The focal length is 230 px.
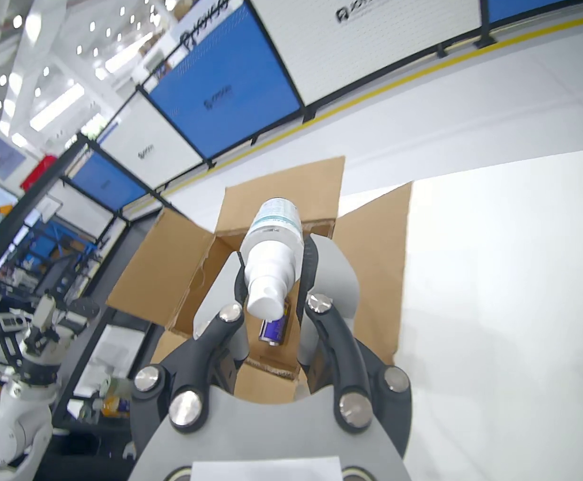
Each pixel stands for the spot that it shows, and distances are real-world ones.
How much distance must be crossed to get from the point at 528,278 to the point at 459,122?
57.91 inches

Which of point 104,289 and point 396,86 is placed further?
point 396,86

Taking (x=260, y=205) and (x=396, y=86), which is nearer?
(x=260, y=205)

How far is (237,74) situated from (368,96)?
4.253 feet

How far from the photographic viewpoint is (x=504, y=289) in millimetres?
329

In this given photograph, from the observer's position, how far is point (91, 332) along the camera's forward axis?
2.005ft

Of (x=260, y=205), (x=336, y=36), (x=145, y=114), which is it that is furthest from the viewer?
(x=145, y=114)

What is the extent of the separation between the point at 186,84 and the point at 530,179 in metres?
2.94

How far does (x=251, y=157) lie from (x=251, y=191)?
91.41 inches

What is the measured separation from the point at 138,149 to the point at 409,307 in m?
3.79

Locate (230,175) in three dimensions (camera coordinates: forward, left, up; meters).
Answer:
(2.637, 0.717, 0.734)

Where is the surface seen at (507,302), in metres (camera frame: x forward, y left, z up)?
(0.320, -0.308, -0.090)

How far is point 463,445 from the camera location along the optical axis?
0.873ft

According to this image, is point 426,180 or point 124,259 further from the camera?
point 124,259

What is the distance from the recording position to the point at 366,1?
159.7 centimetres

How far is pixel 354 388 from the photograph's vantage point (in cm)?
6.1

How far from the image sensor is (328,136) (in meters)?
2.05

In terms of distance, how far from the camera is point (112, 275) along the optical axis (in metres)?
0.77

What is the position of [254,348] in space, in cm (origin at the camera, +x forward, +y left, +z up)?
(47.9, 7.9, -23.1)

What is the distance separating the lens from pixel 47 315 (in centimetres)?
29.7

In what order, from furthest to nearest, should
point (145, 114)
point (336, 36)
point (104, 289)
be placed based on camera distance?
point (145, 114)
point (336, 36)
point (104, 289)

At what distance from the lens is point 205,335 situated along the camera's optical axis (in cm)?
7.6

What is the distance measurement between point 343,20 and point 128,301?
239.2 centimetres
